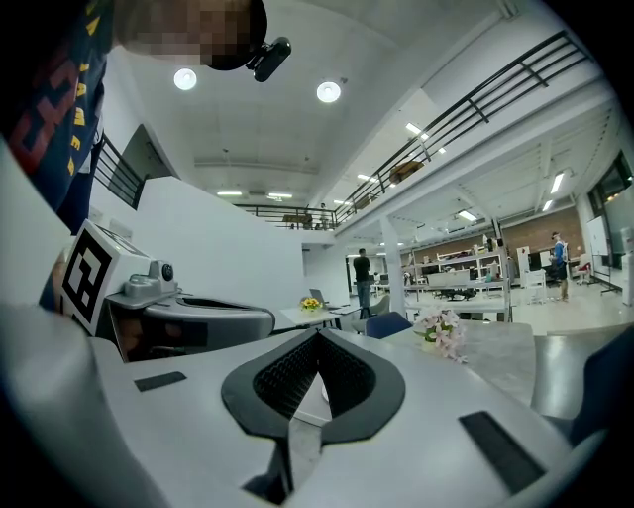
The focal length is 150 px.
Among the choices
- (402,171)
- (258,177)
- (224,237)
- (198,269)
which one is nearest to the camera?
(198,269)

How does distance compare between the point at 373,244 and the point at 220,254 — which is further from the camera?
the point at 373,244

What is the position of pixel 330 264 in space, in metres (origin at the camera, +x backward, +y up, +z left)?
(-5.811, -0.282, -0.485)

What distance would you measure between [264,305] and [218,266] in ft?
3.603

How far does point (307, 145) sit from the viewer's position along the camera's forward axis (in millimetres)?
4628

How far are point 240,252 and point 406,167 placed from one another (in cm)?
397.0

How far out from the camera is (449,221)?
3294 millimetres

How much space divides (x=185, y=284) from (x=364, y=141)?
5331 millimetres

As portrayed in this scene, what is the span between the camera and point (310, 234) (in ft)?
16.115

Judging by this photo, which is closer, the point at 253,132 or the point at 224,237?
the point at 224,237

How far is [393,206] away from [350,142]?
9.181ft

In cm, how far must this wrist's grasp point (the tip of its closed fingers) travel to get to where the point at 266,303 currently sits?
284.7

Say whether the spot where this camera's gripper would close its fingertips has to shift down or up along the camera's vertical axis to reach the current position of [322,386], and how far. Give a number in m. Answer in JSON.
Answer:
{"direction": "down", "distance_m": 0.351}

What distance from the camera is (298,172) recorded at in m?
5.783

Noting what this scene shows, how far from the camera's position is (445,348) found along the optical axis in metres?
0.352

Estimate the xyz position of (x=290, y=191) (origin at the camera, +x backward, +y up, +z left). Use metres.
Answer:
(-6.861, 3.163, 1.320)

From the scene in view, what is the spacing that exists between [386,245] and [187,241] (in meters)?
3.981

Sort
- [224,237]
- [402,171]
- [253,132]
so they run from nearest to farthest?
[224,237]
[402,171]
[253,132]

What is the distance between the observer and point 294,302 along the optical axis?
115.93 inches

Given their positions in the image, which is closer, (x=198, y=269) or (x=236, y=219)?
(x=198, y=269)

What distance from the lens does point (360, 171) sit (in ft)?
16.476

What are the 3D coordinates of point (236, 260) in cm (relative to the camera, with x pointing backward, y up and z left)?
(-254.4, -5.9, 149.6)

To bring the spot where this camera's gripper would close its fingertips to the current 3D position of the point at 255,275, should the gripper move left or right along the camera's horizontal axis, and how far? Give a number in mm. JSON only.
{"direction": "left", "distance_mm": 1167}

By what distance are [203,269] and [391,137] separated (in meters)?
5.768

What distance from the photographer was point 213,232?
7.918ft

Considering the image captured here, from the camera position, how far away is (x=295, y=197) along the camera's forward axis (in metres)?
7.027

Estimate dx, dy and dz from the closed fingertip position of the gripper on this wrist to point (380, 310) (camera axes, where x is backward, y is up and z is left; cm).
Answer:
(-159.6, -59.4, -77.8)
